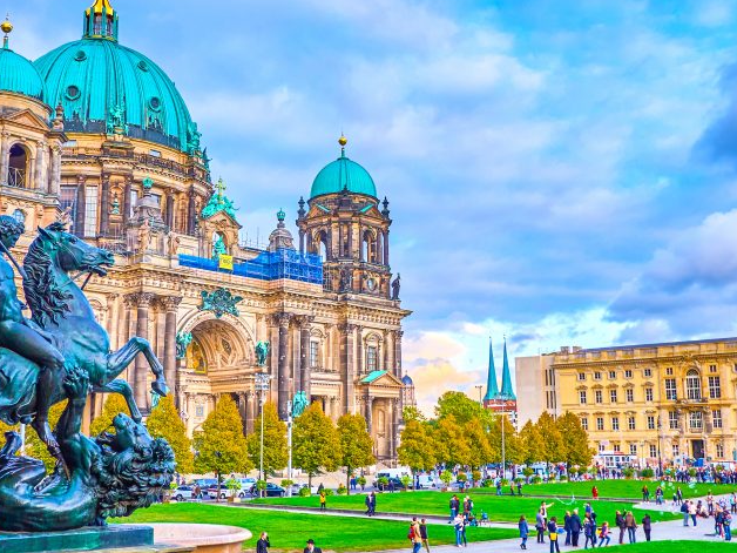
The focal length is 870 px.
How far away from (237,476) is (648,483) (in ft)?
115

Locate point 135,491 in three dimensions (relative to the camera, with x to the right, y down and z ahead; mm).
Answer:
(-2954, 2723, 10869)

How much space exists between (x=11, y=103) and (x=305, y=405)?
3568 cm

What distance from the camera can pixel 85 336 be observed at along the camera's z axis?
11.5m

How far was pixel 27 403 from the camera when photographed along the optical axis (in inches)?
422

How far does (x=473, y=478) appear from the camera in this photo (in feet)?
252

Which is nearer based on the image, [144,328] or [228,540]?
[228,540]

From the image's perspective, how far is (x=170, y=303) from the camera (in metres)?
72.5

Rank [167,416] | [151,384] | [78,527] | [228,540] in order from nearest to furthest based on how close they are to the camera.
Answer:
[78,527], [151,384], [228,540], [167,416]

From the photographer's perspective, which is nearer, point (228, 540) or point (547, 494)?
point (228, 540)

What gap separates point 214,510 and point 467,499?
13.2m

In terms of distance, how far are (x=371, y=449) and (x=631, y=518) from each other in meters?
42.4

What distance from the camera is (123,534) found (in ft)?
33.9

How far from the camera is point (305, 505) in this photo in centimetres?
5072

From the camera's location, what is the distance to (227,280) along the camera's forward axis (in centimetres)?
7909

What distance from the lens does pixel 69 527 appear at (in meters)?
10.1

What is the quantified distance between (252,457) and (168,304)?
1550 centimetres

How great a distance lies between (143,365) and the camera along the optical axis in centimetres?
6967

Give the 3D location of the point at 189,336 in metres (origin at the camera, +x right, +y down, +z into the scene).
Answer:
(-15.69, 5.25, 75.30)

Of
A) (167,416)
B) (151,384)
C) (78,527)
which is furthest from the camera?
(167,416)

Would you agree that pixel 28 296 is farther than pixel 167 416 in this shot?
No

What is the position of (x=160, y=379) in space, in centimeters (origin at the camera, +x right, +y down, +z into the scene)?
(-293, 145, 1207)

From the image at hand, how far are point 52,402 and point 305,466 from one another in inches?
2255
